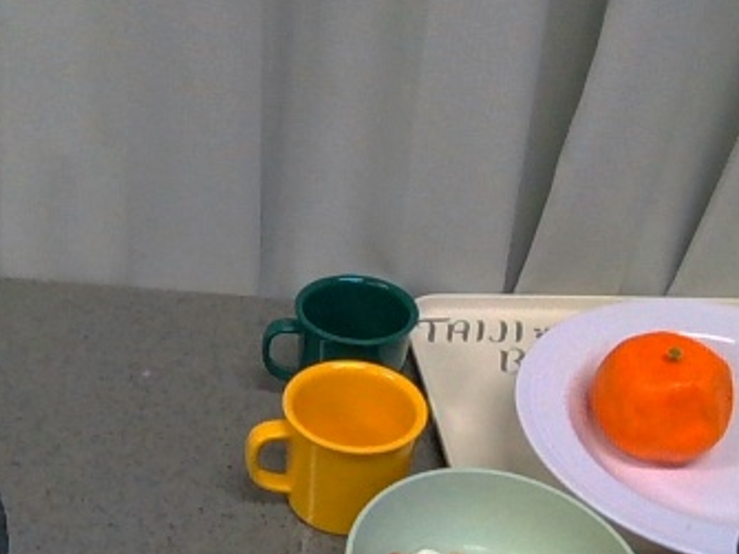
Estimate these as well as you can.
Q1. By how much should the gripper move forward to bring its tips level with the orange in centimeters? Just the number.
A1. 33.5

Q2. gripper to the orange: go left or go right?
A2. right

